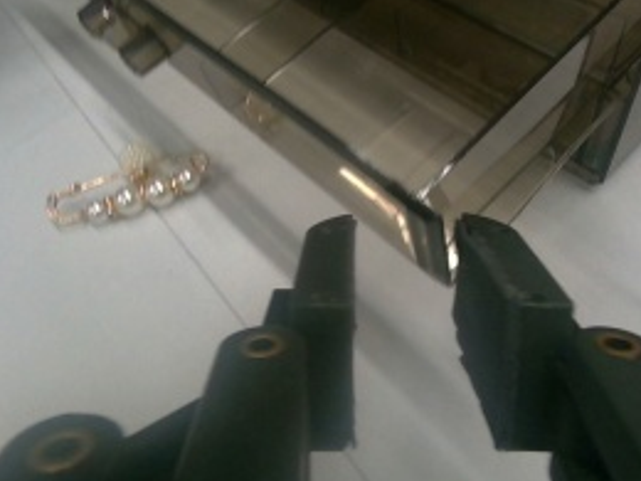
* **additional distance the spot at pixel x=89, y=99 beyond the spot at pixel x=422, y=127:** 41 millimetres
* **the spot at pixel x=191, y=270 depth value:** 164 millimetres
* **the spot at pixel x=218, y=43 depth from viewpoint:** 214 millimetres
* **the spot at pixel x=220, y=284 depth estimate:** 159 millimetres
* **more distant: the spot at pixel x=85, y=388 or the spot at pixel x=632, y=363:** the spot at pixel x=85, y=388
